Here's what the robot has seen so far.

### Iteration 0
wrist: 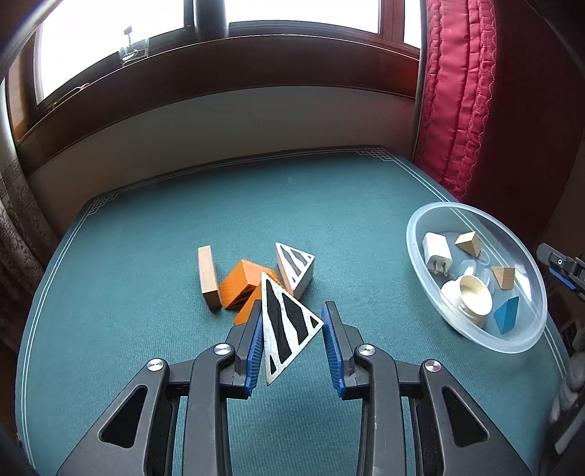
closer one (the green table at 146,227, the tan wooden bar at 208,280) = tan wooden bar
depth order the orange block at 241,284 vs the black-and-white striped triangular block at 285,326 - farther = orange block

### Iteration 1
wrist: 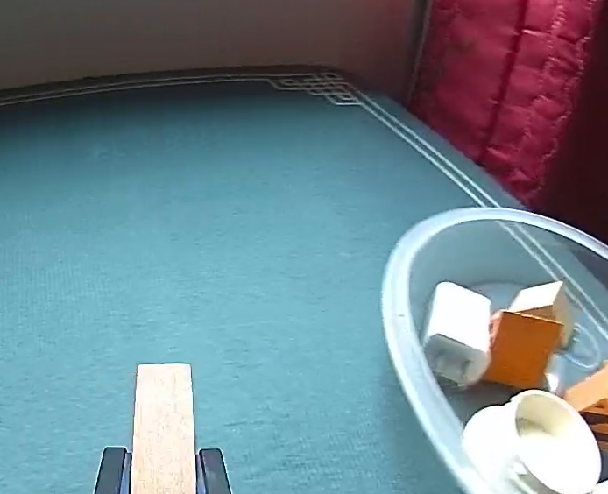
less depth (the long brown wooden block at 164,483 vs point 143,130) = long brown wooden block at 164,483
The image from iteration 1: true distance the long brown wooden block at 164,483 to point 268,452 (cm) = 10
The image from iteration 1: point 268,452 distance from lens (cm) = 19
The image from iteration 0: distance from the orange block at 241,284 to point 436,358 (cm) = 19
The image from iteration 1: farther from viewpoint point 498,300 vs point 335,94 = point 335,94
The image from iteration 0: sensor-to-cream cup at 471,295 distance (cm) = 17
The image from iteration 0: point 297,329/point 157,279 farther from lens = point 157,279
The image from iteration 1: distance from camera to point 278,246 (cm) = 29
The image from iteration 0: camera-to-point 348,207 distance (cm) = 31
